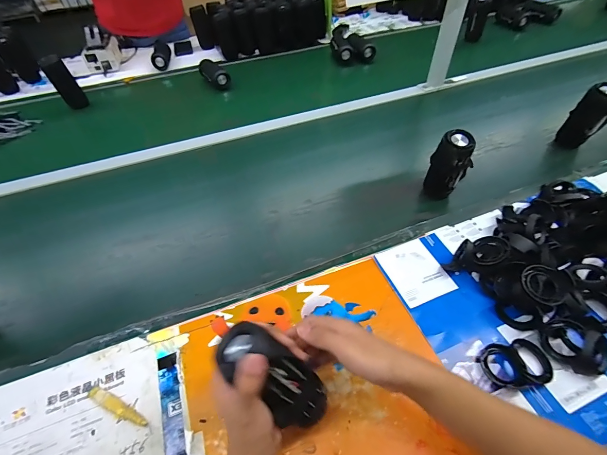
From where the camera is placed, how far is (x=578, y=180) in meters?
0.71

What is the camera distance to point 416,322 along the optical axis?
1.682ft

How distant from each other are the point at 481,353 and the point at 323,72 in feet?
4.16

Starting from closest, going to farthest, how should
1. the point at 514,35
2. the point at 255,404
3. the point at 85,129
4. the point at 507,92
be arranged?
the point at 255,404
the point at 507,92
the point at 85,129
the point at 514,35

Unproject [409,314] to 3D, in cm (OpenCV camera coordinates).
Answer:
(17.6, 14.5, 51.7)

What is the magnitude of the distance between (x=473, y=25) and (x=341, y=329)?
60.54 inches

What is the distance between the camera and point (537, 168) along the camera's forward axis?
2.892ft

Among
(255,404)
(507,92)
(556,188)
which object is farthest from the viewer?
(507,92)

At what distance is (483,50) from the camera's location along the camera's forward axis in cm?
146.3

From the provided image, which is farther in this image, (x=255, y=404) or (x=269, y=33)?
(x=269, y=33)

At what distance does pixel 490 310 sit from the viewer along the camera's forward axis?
20.14 inches

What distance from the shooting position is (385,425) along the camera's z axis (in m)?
0.42

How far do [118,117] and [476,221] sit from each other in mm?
1391

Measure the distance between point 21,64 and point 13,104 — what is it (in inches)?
12.26

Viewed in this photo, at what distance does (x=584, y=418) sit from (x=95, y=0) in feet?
6.58

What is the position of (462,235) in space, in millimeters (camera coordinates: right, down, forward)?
(317, 17, 619)

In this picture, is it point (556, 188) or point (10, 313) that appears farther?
point (556, 188)

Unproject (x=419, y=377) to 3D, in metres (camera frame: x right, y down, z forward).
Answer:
(0.130, 0.166, 0.346)

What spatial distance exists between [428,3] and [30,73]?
5.903ft

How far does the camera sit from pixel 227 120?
58.65 inches

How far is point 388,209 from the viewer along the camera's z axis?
3.182ft

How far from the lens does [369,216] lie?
1.00 m

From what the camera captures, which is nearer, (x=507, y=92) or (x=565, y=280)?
(x=565, y=280)
